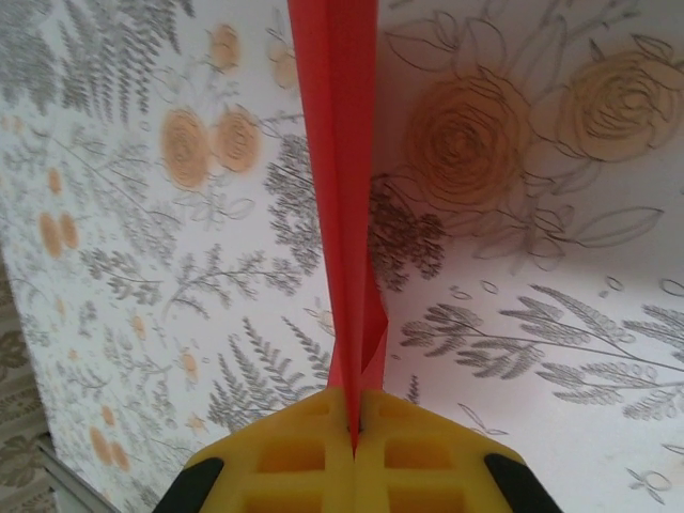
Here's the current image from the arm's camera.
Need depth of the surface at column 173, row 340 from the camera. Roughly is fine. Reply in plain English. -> I'd say 10 in.
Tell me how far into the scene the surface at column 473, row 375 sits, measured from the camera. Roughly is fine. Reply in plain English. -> Somewhere near 6 in.
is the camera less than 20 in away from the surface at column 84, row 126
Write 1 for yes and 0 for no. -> 1
